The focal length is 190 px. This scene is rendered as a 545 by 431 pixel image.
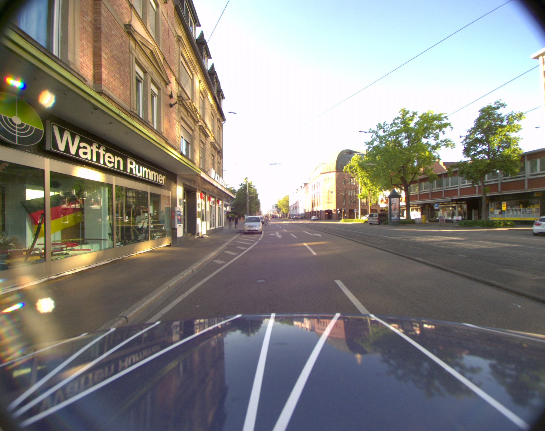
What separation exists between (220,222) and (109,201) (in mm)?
14727

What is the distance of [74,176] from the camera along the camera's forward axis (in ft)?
15.1

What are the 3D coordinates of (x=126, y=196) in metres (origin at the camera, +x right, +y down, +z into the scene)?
(-6.51, -0.94, 8.47)

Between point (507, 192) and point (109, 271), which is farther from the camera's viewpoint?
point (507, 192)

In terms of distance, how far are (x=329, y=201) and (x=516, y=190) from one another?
4334 centimetres

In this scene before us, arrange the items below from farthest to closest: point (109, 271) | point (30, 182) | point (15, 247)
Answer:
point (30, 182) > point (109, 271) > point (15, 247)

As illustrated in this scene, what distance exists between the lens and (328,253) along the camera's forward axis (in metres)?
8.09

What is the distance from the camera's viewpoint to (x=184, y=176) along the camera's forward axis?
32.4 feet

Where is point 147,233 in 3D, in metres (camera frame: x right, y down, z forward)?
(-4.91, 0.62, 7.48)

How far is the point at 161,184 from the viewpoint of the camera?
818cm

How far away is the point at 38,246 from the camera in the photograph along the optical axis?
15.1 feet

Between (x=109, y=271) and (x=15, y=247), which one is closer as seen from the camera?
(x=15, y=247)

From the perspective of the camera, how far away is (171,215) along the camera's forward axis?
9.26 metres

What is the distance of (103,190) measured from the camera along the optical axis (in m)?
5.74

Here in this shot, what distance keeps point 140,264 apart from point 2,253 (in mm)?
2866

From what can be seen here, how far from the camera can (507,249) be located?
26.4ft

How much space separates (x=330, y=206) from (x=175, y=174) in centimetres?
5932

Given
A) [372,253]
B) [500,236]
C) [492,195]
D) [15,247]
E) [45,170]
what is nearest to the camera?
[45,170]

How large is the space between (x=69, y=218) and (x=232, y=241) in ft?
25.9

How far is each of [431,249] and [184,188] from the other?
41.4 feet

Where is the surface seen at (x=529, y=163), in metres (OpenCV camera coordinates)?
(27.77, -5.87, 20.75)

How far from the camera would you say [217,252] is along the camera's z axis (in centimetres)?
868

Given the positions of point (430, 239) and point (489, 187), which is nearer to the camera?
point (430, 239)
